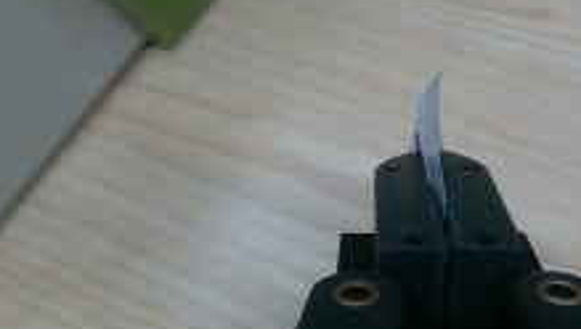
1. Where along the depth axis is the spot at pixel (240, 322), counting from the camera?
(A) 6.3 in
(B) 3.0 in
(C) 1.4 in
A
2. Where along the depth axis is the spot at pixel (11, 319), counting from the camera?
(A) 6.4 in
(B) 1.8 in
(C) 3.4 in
A
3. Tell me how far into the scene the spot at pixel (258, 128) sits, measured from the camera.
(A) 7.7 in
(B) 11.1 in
A
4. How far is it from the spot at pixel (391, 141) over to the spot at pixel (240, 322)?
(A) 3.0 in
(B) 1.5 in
A
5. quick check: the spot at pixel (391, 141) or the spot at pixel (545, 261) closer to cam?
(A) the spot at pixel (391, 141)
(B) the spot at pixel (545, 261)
B
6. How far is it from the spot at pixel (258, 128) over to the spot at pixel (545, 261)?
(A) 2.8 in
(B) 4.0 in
B
